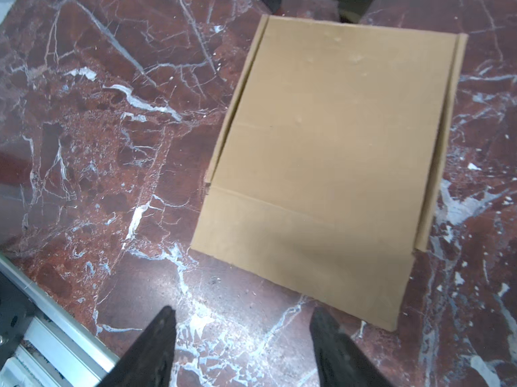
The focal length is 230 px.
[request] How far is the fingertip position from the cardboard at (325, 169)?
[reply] about 11.3 cm
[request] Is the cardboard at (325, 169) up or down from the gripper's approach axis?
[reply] up
